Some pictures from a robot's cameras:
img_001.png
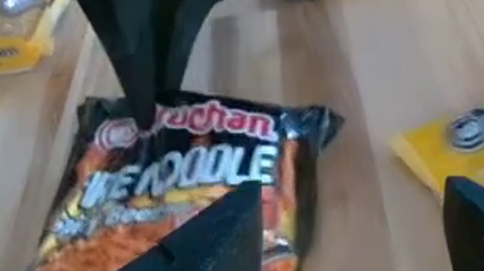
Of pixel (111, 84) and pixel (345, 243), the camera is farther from pixel (111, 84).
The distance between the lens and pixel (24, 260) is 269 millimetres.
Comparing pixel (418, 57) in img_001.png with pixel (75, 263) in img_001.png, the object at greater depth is pixel (418, 57) in img_001.png.
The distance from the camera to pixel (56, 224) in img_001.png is 244 millimetres.
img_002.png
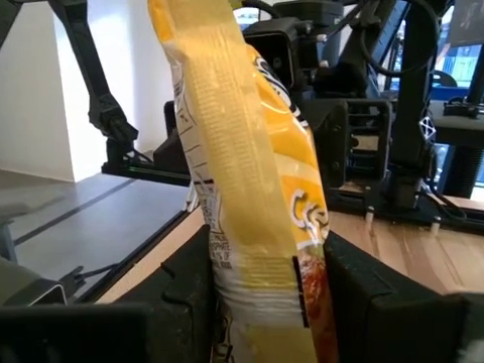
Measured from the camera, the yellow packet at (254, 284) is 76 millimetres away.
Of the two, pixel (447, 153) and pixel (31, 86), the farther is pixel (31, 86).
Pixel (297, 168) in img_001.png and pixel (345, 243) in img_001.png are 41 millimetres apart.
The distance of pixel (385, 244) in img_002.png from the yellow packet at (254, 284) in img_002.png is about 509 millimetres.
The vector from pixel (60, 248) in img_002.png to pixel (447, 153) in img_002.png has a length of 2228 millimetres.
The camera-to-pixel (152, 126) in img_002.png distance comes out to 3779 millimetres.
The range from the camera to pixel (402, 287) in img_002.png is 66 millimetres.
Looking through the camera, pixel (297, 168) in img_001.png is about 239 millimetres away.
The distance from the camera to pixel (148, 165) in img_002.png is 778 millimetres.
